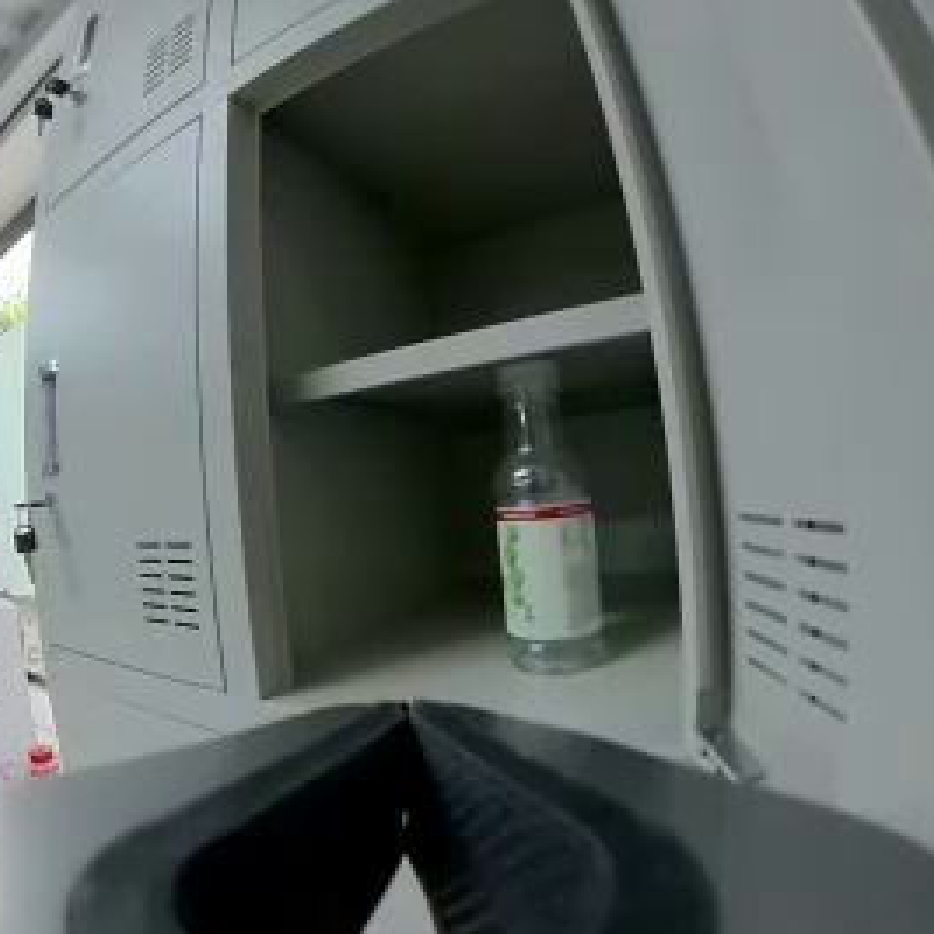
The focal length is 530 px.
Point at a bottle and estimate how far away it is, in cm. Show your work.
Position in the image: (547, 522)
Edge pixels: (498, 520), (592, 512)
Span in pixels = sqrt((592 - 498)^2 + (520 - 512)^2) = 94 px
Physical span ≈ 5.8 cm
Depth = focal length * physical span / span in pixels = 530 * 5.8 / 94 = 32.7 cm
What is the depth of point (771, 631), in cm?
15.3
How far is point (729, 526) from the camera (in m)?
0.183
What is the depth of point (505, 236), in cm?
64.4
